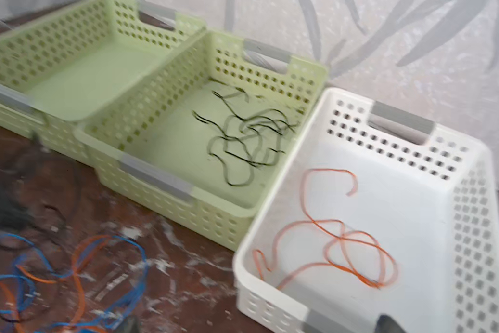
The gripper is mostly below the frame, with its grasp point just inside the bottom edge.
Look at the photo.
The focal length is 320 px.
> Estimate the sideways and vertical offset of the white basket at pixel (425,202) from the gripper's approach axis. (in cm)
Right 22.1 cm and down 16.8 cm
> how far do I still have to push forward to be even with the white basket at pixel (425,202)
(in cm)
About 29.0 cm
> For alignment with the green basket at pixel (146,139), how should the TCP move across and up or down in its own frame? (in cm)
Left 15.6 cm and down 10.9 cm
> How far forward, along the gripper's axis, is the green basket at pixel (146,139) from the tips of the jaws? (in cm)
About 34.1 cm
